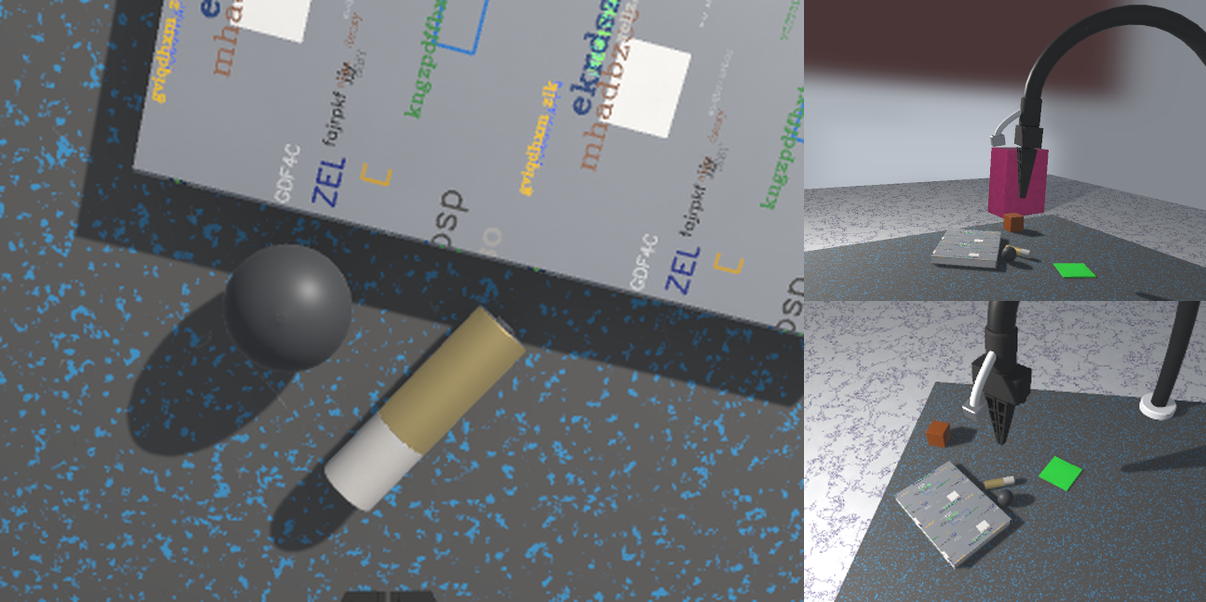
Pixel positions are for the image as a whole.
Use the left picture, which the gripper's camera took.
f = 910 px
Which sits in front relative to the camera, the spot at pixel column 589, row 578 or the ball near column 288, row 308? Reply in plain English. -> The ball near column 288, row 308, I think.
Looking at this photo, what's the depth of the book near column 600, row 61? Reply in plain English. -> Roughly 9.3 inches.
Tell me the distance from the camera to the spot at pixel column 47, row 541. Reply in plain English. -> Its depth is about 10.6 inches.
4 inches — is the battery near column 424, row 408 closer than that to the camera? (Y/N) -> N
depth of the spot at pixel column 173, row 84
Reply in plain English. -> Its depth is about 9.3 inches.
Quick sanity check: the spot at pixel column 237, row 42 more than 5.7 inches out from the camera? (Y/N) -> Y
How far does the battery near column 424, row 408 sit from the spot at pixel column 478, row 241? Reply in plain English. -> ~1.9 inches
Between the ball near column 288, row 308 and the spot at pixel column 594, row 396, how far is it? Reply in plain English. -> 3.8 inches
